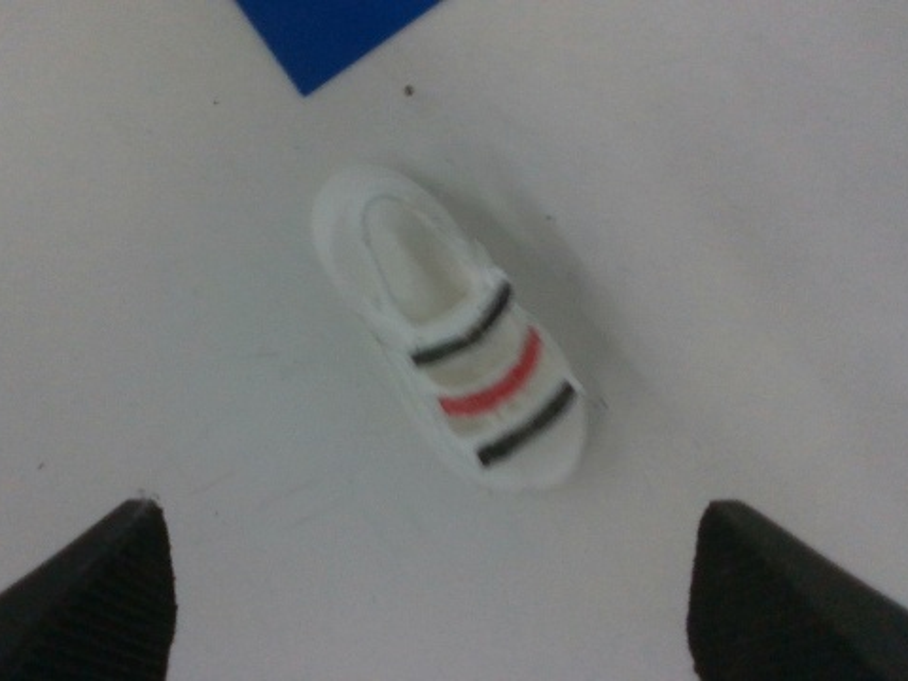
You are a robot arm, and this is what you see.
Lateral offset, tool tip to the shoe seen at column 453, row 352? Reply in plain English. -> My estimate is 0.014 metres right.
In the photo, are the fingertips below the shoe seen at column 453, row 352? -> Yes.
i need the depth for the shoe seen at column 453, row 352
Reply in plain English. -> I'd say 0.280 metres.
